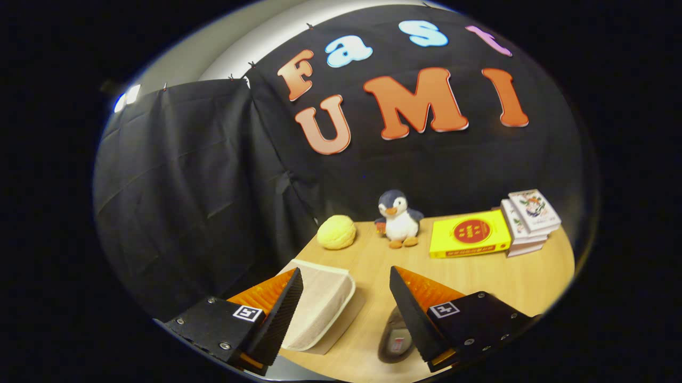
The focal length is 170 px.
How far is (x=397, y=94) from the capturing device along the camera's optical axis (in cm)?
56.3

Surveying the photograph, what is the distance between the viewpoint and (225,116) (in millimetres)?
759

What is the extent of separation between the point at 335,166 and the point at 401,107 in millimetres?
482

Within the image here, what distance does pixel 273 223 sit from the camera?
3.362 feet

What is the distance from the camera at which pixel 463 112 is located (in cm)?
47.8

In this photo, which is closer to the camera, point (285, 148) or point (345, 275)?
point (345, 275)

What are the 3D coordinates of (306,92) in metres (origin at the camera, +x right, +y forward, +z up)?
(-0.208, 0.734, 0.630)

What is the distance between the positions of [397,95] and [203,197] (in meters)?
1.027

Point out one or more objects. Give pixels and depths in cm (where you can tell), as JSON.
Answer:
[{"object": "yellow box", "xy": [469, 233], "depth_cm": 45.7}, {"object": "shoe", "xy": [395, 341]}, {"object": "storage box", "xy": [319, 308], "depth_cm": 27.5}, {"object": "light wooden table", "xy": [480, 282], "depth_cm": 31.9}, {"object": "plush penguin", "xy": [398, 217], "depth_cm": 58.8}]

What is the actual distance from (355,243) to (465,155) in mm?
619

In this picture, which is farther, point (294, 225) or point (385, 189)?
point (294, 225)

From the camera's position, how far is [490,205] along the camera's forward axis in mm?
574

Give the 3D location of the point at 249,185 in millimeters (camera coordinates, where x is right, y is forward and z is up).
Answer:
(-572, 924, 86)

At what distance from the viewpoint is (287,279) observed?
0.119m

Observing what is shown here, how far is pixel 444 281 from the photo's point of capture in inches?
15.23

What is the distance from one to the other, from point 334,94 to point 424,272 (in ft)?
2.929

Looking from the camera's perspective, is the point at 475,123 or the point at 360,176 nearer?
the point at 475,123

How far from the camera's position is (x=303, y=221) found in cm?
113.6
